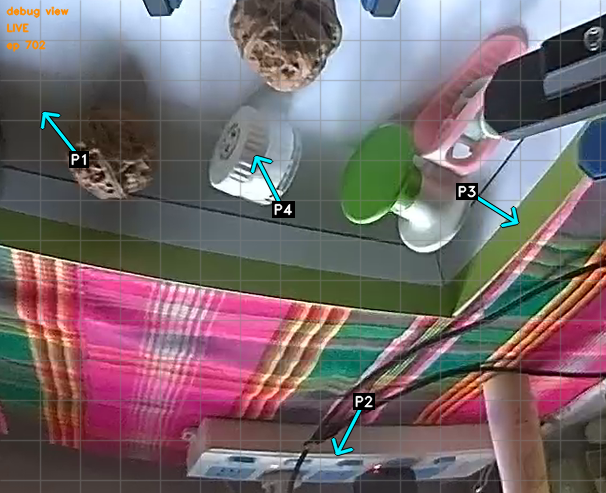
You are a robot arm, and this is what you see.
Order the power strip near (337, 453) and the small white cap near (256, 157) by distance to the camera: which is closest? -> Going with the small white cap.
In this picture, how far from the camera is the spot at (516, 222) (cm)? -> 19.7cm.
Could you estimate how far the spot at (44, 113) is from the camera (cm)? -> 17.3cm from the camera.
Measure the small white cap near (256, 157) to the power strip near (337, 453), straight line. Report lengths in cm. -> I get 29.7cm.
